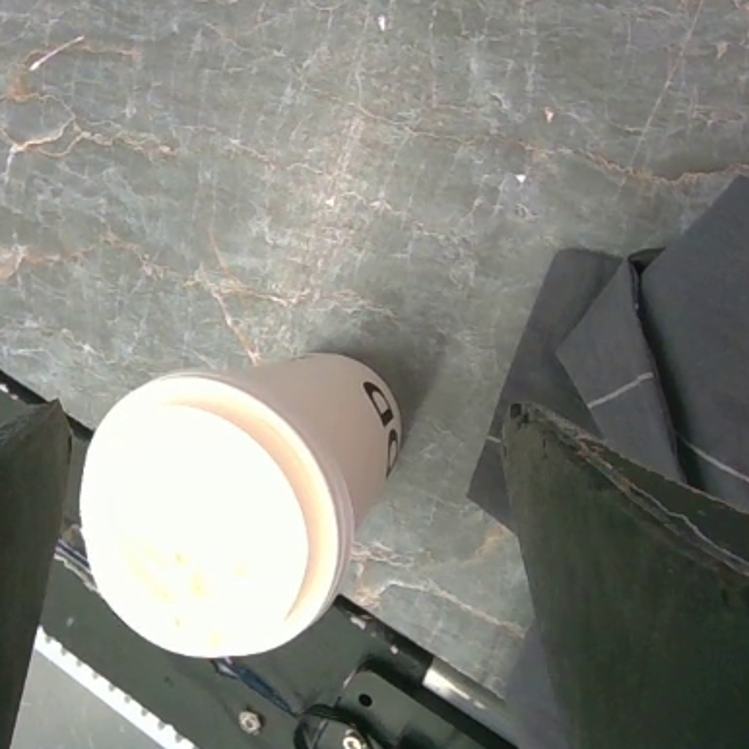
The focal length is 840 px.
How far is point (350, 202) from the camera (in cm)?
33.8
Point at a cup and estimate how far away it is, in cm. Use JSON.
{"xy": [243, 458], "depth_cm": 23.8}
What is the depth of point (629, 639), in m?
0.095
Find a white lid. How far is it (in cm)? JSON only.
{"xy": [191, 513], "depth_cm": 25.0}
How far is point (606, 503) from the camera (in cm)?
10.1
